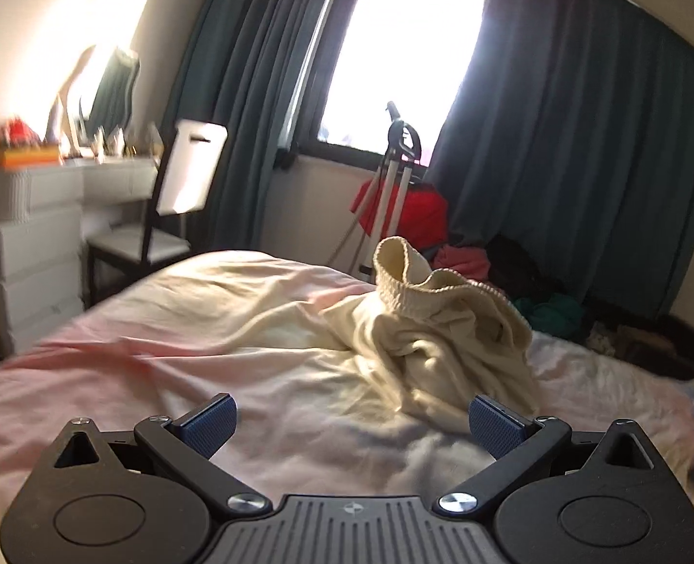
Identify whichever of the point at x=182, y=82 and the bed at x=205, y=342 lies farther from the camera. The point at x=182, y=82 lies farther out.
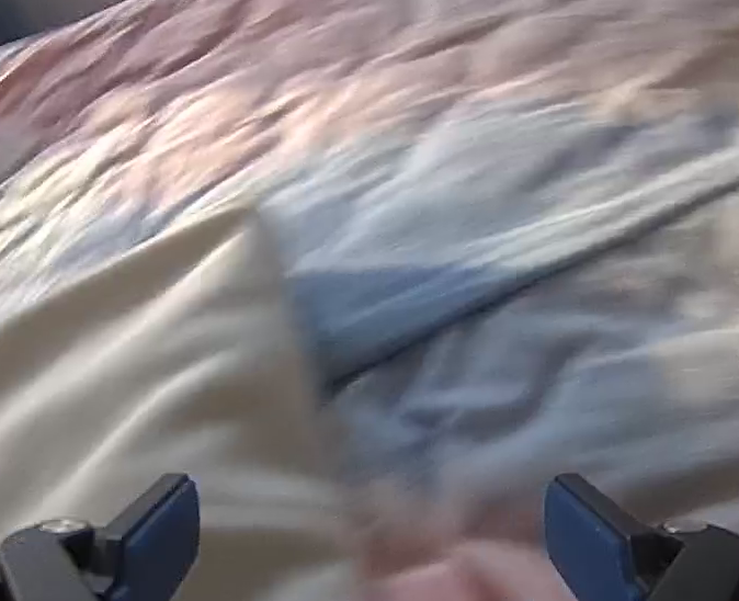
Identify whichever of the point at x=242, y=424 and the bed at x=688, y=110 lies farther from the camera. The bed at x=688, y=110 lies farther out.
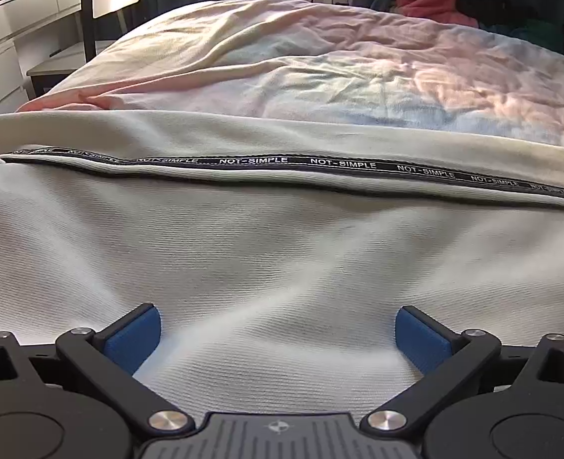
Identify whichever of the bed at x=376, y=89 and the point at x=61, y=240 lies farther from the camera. The bed at x=376, y=89 lies farther out.
